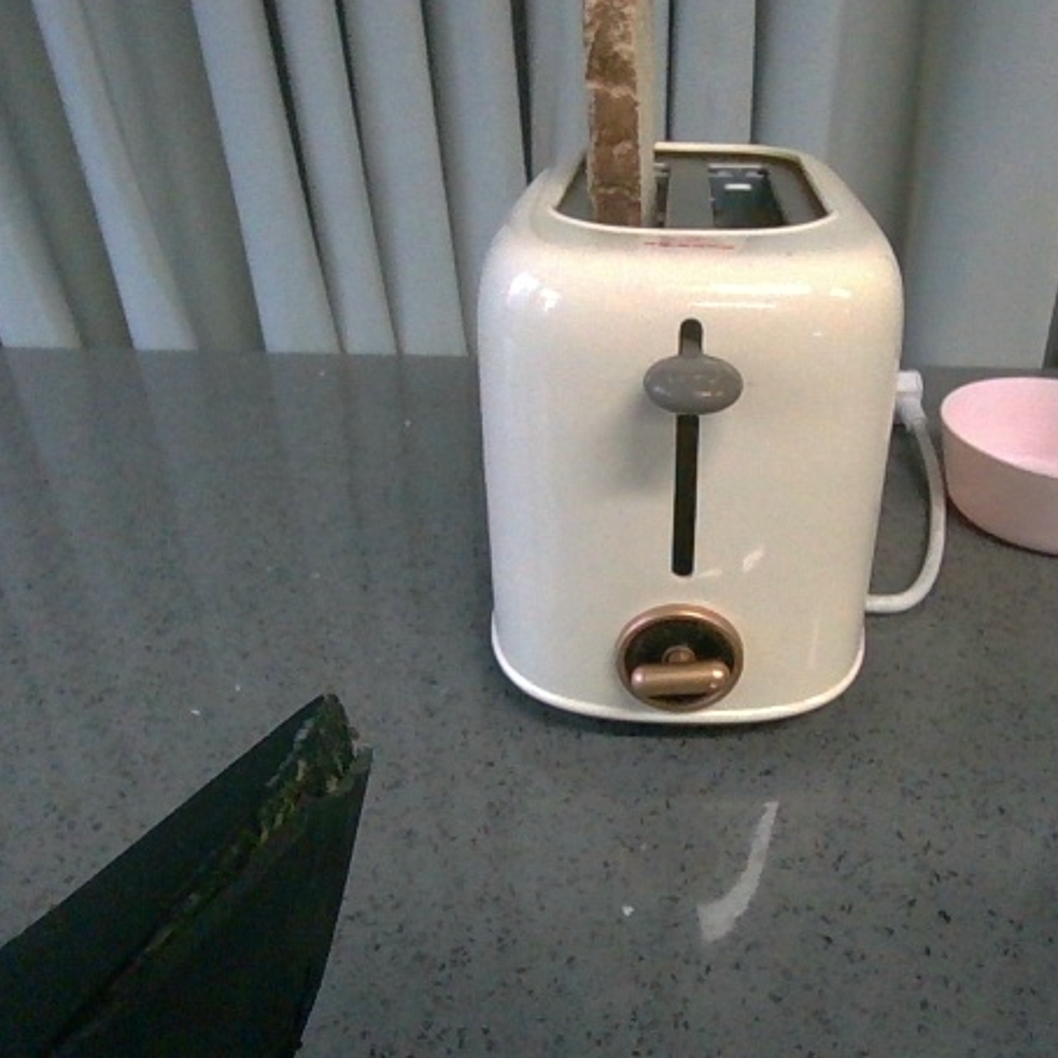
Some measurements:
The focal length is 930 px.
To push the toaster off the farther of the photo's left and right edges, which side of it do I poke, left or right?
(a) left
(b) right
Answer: b
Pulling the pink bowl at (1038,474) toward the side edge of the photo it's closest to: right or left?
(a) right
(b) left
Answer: a
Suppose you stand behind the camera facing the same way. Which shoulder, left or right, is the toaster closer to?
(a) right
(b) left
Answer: a
